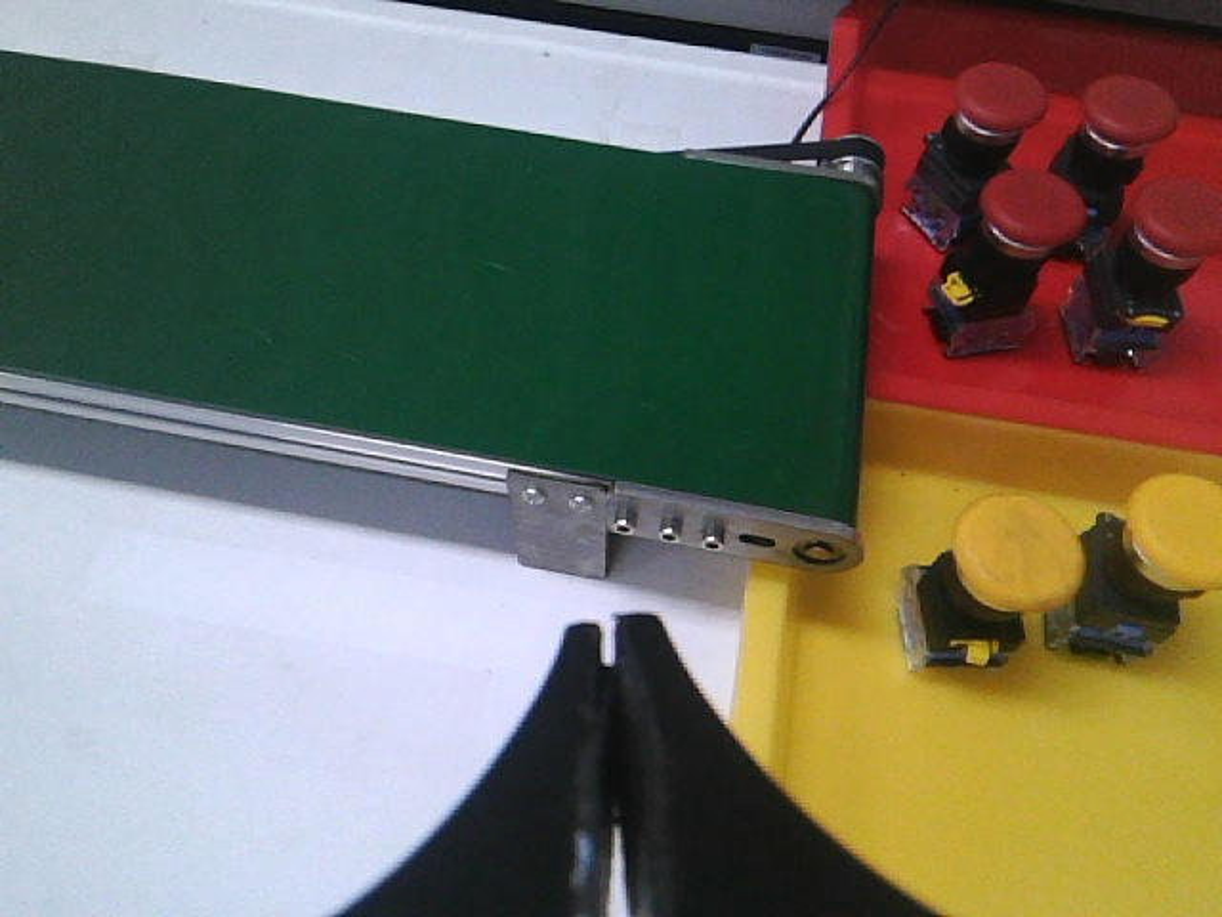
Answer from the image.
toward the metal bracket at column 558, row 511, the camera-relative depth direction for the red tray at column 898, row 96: closer
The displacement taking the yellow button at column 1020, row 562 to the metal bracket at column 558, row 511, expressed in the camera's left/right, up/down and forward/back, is 13.6 centimetres left, 1.2 centimetres up and 3.7 centimetres forward.
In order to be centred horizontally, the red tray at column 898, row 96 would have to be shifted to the left.
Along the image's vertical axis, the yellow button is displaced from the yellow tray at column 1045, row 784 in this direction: up.
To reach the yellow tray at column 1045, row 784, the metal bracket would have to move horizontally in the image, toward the right.
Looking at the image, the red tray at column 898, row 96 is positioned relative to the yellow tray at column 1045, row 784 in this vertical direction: up.
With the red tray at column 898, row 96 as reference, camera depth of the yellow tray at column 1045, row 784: closer.
